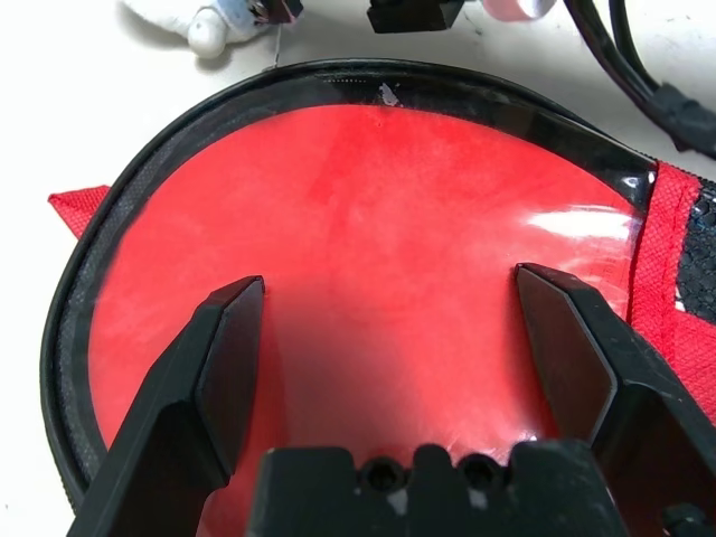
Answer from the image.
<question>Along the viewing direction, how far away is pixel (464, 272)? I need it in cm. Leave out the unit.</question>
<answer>10.8</answer>
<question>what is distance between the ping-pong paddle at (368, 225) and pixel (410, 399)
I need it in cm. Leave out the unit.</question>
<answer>4.4</answer>
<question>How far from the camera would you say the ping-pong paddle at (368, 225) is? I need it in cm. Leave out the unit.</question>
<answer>11.4</answer>
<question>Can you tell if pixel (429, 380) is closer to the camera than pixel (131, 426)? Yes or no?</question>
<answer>No.</answer>
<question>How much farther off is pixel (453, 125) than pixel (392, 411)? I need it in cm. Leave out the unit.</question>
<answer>2.5</answer>
